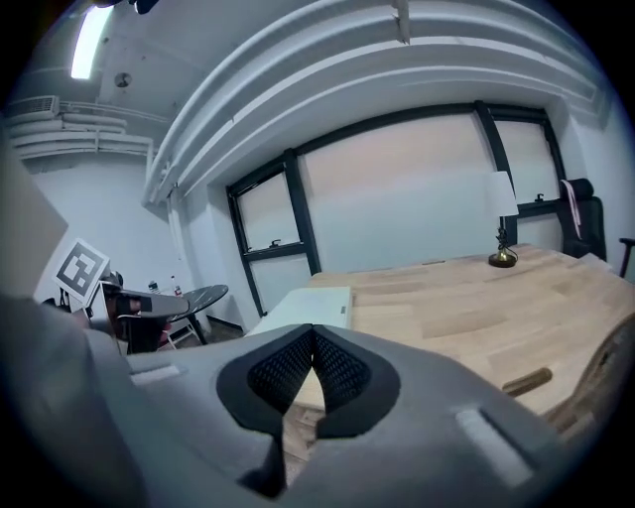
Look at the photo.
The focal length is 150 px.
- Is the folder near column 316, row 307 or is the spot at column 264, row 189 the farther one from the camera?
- Between the folder near column 316, row 307 and the spot at column 264, row 189, the more distant from the lens is the spot at column 264, row 189.
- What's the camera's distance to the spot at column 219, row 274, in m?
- Relative to the camera, the spot at column 219, row 274 sits at a depth of 1.467 meters.
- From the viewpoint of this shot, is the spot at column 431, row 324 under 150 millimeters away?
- No
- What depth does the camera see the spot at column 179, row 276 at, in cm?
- The spot at column 179, row 276 appears at a camera distance of 145.1 centimeters.
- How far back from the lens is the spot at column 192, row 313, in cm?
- The depth of the spot at column 192, row 313 is 73.5 centimeters.
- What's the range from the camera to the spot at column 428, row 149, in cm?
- The camera sees the spot at column 428, row 149 at a depth of 79.3 centimeters.
